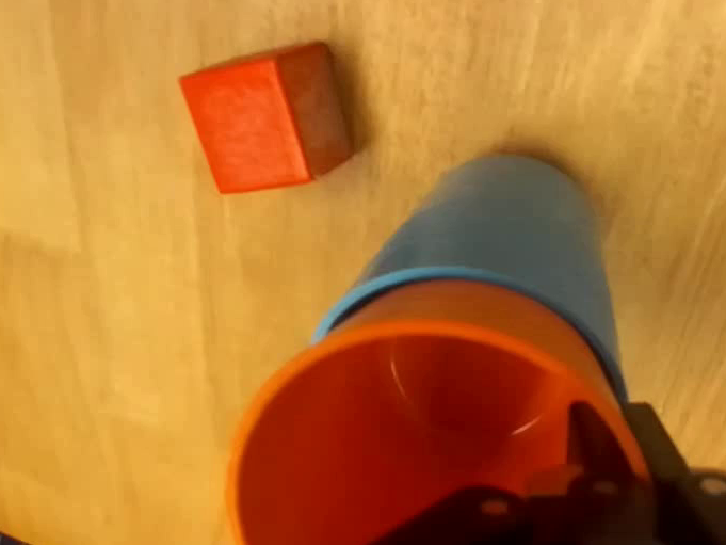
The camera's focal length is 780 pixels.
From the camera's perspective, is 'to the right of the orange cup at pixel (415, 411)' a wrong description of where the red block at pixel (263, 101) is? yes
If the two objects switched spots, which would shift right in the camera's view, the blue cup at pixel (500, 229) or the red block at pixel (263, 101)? the red block
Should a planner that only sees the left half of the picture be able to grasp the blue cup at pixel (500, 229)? no
